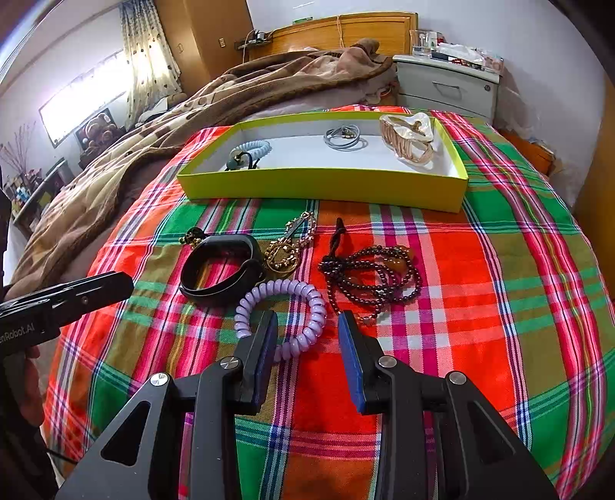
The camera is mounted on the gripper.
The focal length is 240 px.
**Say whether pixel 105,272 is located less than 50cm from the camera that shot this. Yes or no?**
yes

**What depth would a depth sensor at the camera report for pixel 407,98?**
around 68.9cm

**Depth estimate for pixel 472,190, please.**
around 17.7cm

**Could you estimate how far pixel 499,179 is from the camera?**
around 17.7cm

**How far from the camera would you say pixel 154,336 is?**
around 14.0cm

